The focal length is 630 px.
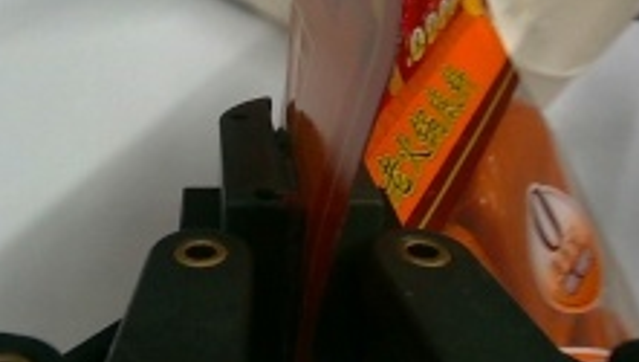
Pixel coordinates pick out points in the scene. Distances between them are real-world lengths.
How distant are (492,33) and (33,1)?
9.44 inches

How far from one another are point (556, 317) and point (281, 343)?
112 mm

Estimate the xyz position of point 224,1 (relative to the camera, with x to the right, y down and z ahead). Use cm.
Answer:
(-5.6, -10.4, 35.4)

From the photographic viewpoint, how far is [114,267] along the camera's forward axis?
232mm

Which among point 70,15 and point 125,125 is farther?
point 70,15

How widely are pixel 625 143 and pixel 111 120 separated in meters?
0.275

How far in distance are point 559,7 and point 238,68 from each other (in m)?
0.199

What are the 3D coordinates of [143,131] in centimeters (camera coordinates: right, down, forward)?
(-8.0, -2.2, 27.6)

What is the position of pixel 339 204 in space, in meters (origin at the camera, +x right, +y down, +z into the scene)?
(0.002, 0.003, 0.078)

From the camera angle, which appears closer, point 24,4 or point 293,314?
point 293,314

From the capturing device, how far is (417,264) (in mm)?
75

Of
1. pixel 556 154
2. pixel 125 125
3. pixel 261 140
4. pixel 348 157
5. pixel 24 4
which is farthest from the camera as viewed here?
pixel 24 4

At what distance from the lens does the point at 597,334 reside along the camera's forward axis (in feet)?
0.605

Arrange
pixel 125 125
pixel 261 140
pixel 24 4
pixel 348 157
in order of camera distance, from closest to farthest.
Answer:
pixel 348 157, pixel 261 140, pixel 125 125, pixel 24 4

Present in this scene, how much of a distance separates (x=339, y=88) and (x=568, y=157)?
296 millimetres

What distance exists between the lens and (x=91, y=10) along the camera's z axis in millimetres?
318

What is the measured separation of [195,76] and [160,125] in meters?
0.039

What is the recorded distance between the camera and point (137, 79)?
0.296m

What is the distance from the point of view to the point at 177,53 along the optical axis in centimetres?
31.6

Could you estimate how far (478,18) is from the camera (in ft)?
0.628

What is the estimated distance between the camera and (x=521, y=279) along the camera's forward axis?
0.568 ft

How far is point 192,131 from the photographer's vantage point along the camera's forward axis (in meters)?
0.285

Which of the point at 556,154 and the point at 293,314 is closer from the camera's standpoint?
the point at 293,314
